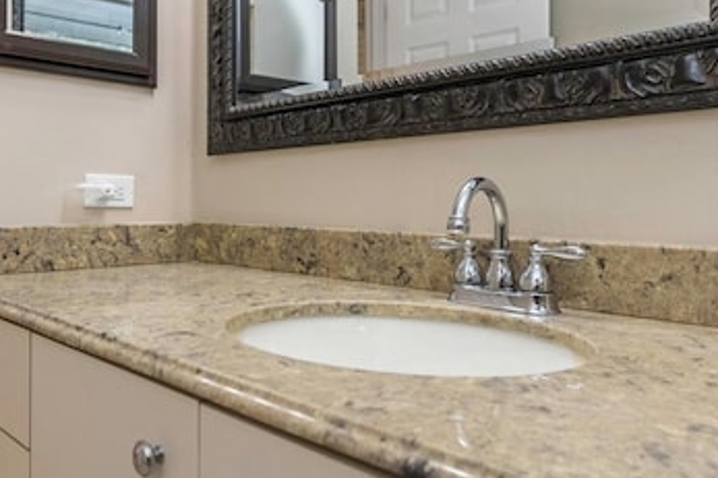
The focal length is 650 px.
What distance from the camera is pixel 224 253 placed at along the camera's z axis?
58.2 inches

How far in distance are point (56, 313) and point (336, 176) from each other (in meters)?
0.61

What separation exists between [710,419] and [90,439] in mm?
627

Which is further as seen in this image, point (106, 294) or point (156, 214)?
point (156, 214)

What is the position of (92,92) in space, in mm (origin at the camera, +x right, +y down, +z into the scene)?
(-601, -330, 1410)

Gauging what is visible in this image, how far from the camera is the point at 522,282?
0.92 metres

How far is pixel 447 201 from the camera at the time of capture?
1106mm

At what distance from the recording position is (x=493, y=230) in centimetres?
103

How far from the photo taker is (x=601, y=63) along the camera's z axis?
916mm

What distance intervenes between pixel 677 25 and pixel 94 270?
1.15 meters

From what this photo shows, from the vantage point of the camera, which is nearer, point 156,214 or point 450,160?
point 450,160

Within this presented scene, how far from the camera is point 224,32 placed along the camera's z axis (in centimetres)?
147

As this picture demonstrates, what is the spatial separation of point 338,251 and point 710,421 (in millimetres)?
825

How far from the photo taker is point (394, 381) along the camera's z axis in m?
0.55

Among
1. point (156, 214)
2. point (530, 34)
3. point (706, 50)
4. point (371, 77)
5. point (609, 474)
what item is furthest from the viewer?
point (156, 214)

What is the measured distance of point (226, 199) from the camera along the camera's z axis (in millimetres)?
1505

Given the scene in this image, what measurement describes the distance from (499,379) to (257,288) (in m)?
0.63

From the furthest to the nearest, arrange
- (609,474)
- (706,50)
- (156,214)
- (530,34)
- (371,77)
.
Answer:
(156,214) > (371,77) > (530,34) > (706,50) > (609,474)

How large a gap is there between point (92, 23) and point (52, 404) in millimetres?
909

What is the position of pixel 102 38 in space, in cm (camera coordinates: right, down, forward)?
(-57, -45, 140)

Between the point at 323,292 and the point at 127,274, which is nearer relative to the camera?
the point at 323,292

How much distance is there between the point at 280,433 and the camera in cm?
52

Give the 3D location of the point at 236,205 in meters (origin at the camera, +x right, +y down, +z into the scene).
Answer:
(-0.28, -0.08, 1.48)
